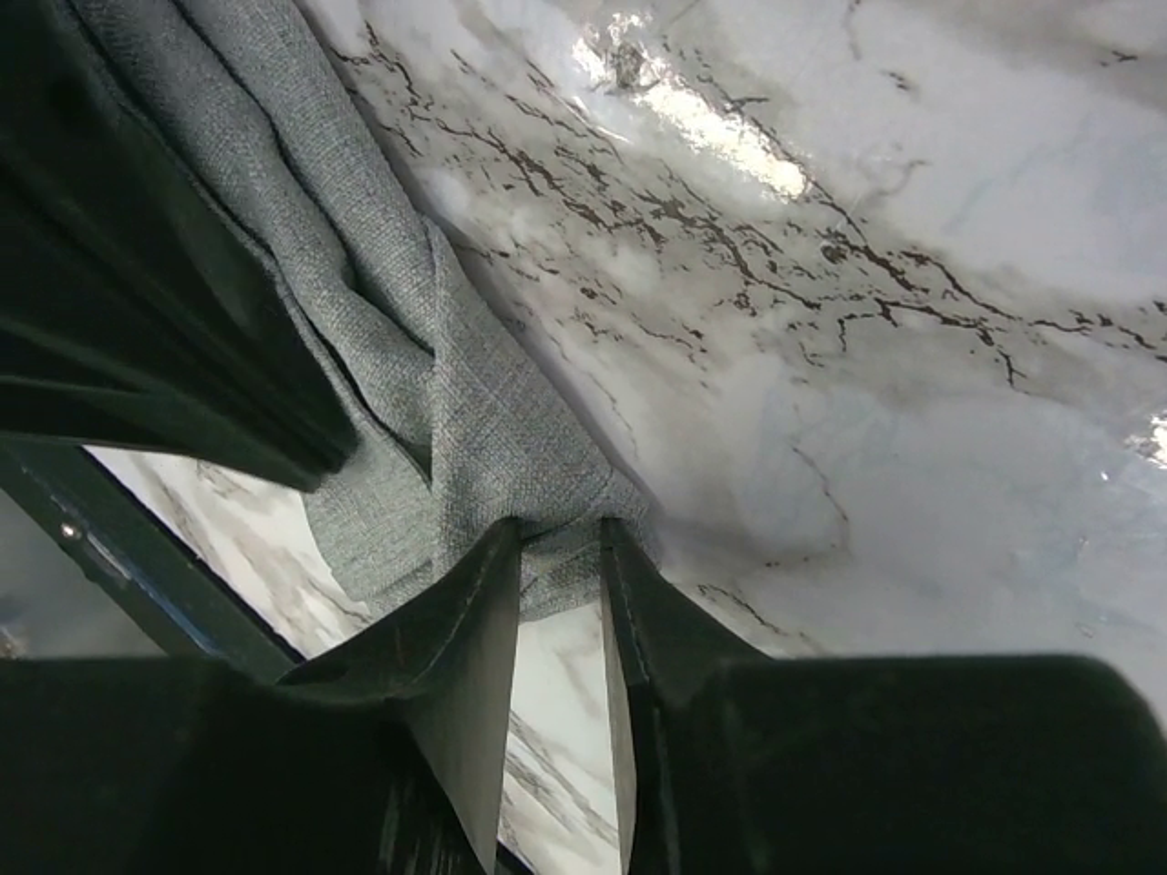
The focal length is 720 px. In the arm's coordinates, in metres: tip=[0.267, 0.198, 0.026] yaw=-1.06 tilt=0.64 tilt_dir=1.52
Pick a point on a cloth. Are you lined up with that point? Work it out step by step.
Cloth: at (471, 442)
Where the gripper would land if lowered straight down: (564, 530)
Error right in the picture ~ -0.017 m
Error up in the picture ~ 0.020 m
Picture right, in the arm's axes = (cos(yaw), sin(yaw)) = (cos(-1.06), sin(-1.06)) = (0.489, -0.872)
Picture up, in the arm's axes = (-sin(yaw), cos(yaw)) = (0.872, 0.489)
Move = error right * picture right + error up * picture up = -0.017 * (0.489, -0.872) + 0.020 * (0.872, 0.489) = (0.009, 0.025) m
Target = tip + move = (0.267, 0.198) + (0.009, 0.025) = (0.276, 0.223) m
Length of the move = sqrt(0.009**2 + 0.025**2) = 0.027 m
Lined up (within 0.02 m)? 0.027 >= 0.02, so no
